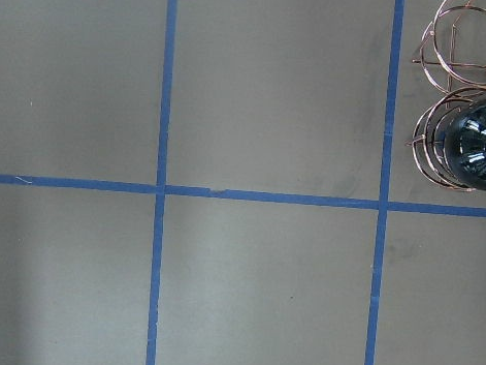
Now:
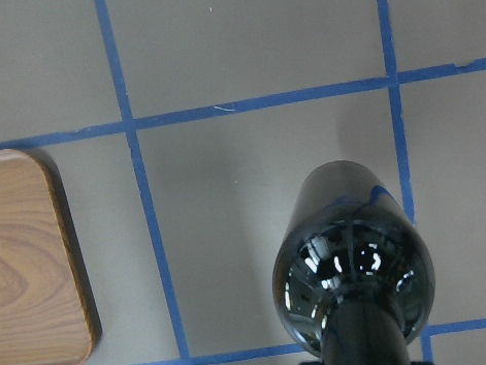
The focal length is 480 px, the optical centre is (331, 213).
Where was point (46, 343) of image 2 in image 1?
out of view
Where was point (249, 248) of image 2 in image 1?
[18, 297]
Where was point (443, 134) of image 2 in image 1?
[192, 241]
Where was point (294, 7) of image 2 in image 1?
[95, 117]
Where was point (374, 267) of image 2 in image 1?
out of view
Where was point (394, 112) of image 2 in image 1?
[157, 214]
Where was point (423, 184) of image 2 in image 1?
[170, 276]
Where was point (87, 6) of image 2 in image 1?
out of view
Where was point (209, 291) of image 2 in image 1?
out of view
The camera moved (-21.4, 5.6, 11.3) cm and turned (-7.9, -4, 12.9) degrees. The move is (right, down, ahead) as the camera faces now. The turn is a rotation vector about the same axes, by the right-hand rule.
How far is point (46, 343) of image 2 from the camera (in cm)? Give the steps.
Match in image 1: out of view, so can't triangulate
Depth by eye ~ 49.0 cm
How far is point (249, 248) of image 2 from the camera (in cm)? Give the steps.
Match in image 1: (18, 297)
Lens distortion: small
With the camera's turn undone = (18, 297) rotated by (7.9, 4, -12.9) degrees = (87, 288)
Parallax in x = 87 - 249 = -162 px
Pixels from centre = 87 - 331 = -244 px
Depth = (focal length * move right - pixels from centre * move ahead) / parallax = (480 * (-21.4) - (-244) * 11.3) / (-162) = (-10272 - (-2757.2)) / (-162) = -7514.8 / (-162) = 46.4 cm
